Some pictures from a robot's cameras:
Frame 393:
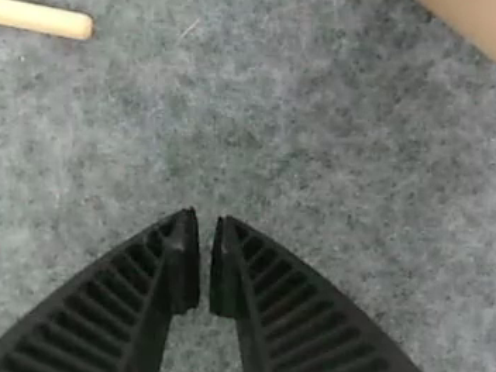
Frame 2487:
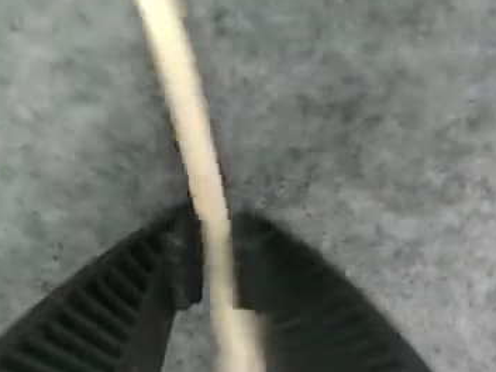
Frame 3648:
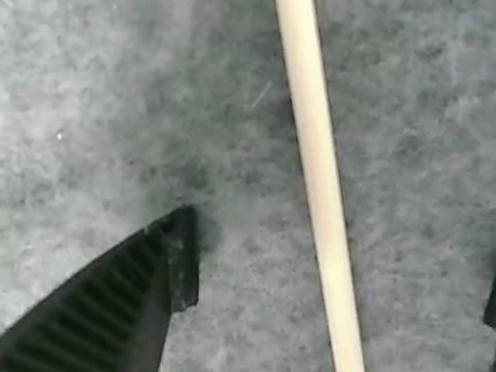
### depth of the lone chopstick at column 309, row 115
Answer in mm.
about 105mm

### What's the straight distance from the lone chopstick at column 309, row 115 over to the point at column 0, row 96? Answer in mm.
about 53mm

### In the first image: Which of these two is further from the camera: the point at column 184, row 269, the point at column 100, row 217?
the point at column 100, row 217

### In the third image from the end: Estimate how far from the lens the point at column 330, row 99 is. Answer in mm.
about 138mm

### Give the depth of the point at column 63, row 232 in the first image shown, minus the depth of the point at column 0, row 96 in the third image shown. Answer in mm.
26mm

